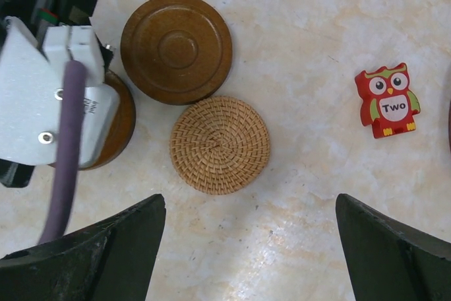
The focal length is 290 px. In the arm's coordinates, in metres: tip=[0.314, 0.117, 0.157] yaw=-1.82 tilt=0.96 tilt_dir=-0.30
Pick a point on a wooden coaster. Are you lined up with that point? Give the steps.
Wooden coaster: pixel (177, 44)
Where the gripper would land, going straight down: (243, 193)
Gap right in the picture ≈ -0.068 m
Gap up in the picture ≈ 0.149 m
Picture right, in the arm's axes = (cos(yaw), sin(yaw)) = (cos(-1.82), sin(-1.82)) = (-0.247, -0.969)
Picture up, in the arm's axes = (-sin(yaw), cos(yaw)) = (0.969, -0.247)
Move = gap right × picture right + gap up × picture up = -0.068 × (-0.247, -0.969) + 0.149 × (0.969, -0.247) = (0.161, 0.029) m
Goal = tip + move = (0.314, 0.117) + (0.161, 0.029) = (0.475, 0.146) m
Length of the move = √(0.161² + 0.029²) = 0.164 m
Lined up (within 0.02 m)? 0.164 ≥ 0.02, so no
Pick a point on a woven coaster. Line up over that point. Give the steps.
Woven coaster: pixel (219, 138)
Where the gripper would land, going straight down: (243, 193)
Gap right in the picture ≈ -0.024 m
Gap up in the picture ≈ 0.055 m
Picture right, in the arm's axes = (cos(yaw), sin(yaw)) = (cos(-1.82), sin(-1.82)) = (-0.247, -0.969)
Picture up, in the arm's axes = (-sin(yaw), cos(yaw)) = (0.969, -0.247)
Move = gap right × picture right + gap up × picture up = -0.024 × (-0.247, -0.969) + 0.055 × (0.969, -0.247) = (0.059, 0.010) m
Goal = tip + move = (0.314, 0.117) + (0.059, 0.010) = (0.373, 0.127) m
Length of the move = √(0.059² + 0.010²) = 0.060 m
Lined up to begin with (within 0.02 m)? 0.060 ≥ 0.02, so no
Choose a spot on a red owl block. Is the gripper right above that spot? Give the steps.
Red owl block: pixel (390, 107)
Where the gripper would land, going straight down: (243, 193)
Gap right in the picture ≈ 0.145 m
Gap up in the picture ≈ 0.086 m
Picture right, in the arm's axes = (cos(yaw), sin(yaw)) = (cos(-1.82), sin(-1.82)) = (-0.247, -0.969)
Picture up, in the arm's axes = (-sin(yaw), cos(yaw)) = (0.969, -0.247)
Move = gap right × picture right + gap up × picture up = 0.145 × (-0.247, -0.969) + 0.086 × (0.969, -0.247) = (0.048, -0.162) m
Goal = tip + move = (0.314, 0.117) + (0.048, -0.162) = (0.362, -0.045) m
Length of the move = √(0.048² + (-0.162)²) = 0.169 m
Lined up (within 0.02 m)? 0.169 ≥ 0.02, so no
